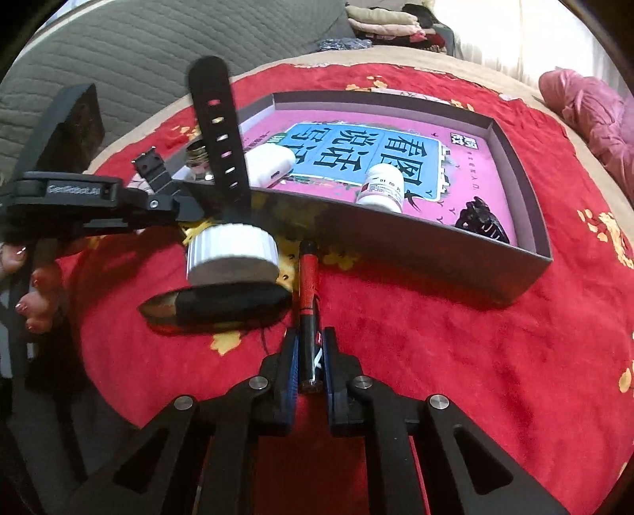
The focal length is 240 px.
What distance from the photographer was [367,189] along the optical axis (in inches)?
4.86

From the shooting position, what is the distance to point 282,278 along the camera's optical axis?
140 mm

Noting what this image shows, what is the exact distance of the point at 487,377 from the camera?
0.292ft

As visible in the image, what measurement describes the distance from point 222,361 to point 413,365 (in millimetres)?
93

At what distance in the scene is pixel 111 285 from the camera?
151 millimetres

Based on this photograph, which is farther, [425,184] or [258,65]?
[258,65]

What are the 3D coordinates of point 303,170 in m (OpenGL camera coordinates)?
(-0.007, 0.083, -0.188)

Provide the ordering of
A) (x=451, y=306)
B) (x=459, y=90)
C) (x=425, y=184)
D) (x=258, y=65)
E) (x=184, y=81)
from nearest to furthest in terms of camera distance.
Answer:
1. (x=451, y=306)
2. (x=425, y=184)
3. (x=459, y=90)
4. (x=184, y=81)
5. (x=258, y=65)

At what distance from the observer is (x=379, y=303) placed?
12.4cm

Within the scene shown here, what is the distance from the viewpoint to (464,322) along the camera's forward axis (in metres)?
0.109

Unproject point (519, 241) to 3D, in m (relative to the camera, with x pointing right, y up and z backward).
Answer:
(0.132, 0.020, -0.113)

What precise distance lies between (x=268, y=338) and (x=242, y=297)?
24 millimetres

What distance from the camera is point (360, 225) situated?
4.68 inches

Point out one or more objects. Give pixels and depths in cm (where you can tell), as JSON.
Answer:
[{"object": "white ribbed lid", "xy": [231, 253], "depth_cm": 10.7}, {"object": "white pill bottle", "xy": [382, 188], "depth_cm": 12.0}, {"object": "black hair clip", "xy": [481, 220], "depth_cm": 11.6}, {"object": "watch strap", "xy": [220, 139]}, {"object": "grey tray", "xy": [396, 237], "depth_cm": 11.4}]

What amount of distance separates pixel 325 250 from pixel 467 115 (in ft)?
0.814

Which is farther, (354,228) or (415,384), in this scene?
(354,228)

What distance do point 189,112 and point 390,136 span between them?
408 millimetres

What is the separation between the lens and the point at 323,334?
0.368 ft
